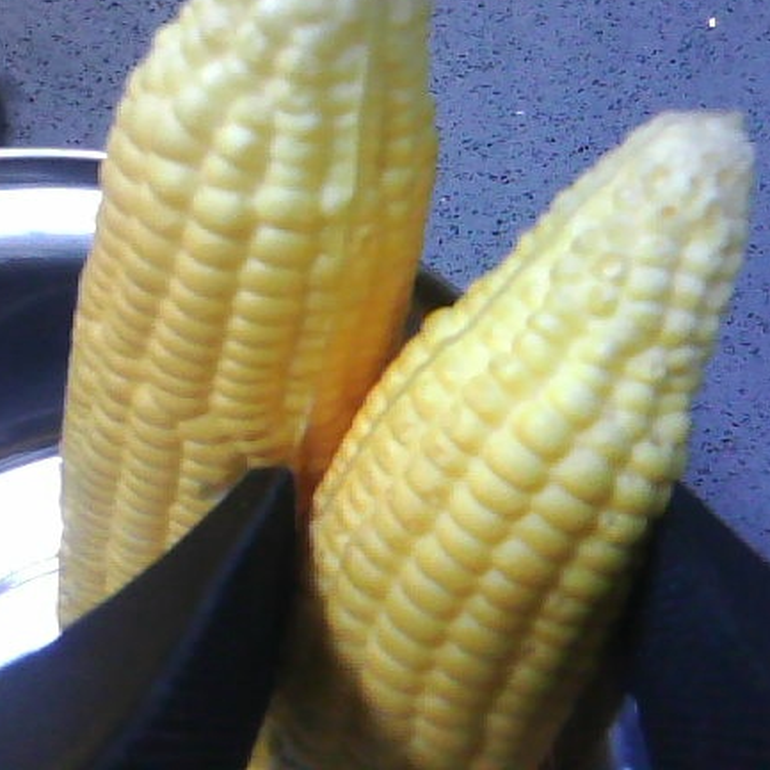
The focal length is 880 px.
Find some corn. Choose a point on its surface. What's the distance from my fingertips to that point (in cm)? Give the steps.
Where the fingertips would meet: pixel (466, 535), depth ≈ 12.0 cm
Corn: pixel (505, 468), depth ≈ 9.3 cm
Ahead = object depth − fingertip depth = 9.3 − 12.0 = -2.7 cm
Right of the fingertips ≈ 0.4 cm
Down from the fingertips ≈ -1.4 cm
Distance = √(ahead² + right² + down²) = √((-2.7)² + 0.4² + (-1.4)²) = 3.1 cm
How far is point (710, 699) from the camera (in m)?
0.087
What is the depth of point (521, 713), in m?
0.104
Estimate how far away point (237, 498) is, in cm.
10.4
